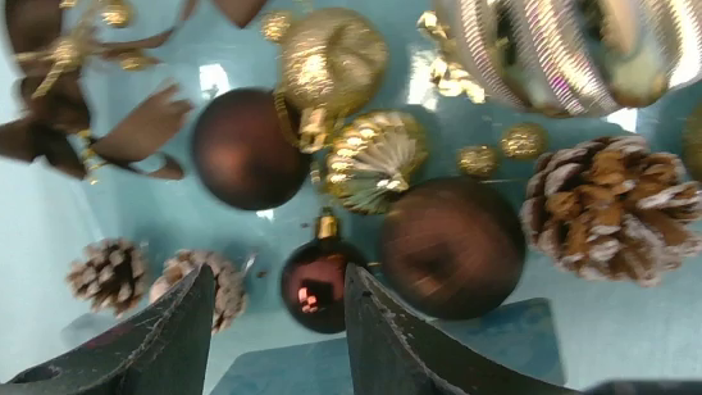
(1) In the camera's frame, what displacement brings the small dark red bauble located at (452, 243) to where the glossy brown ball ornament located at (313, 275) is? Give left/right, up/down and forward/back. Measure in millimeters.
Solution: left 41 millimetres / down 14 millimetres / forward 35 millimetres
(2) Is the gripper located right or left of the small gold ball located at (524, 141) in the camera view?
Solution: left
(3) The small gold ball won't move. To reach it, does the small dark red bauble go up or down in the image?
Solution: up
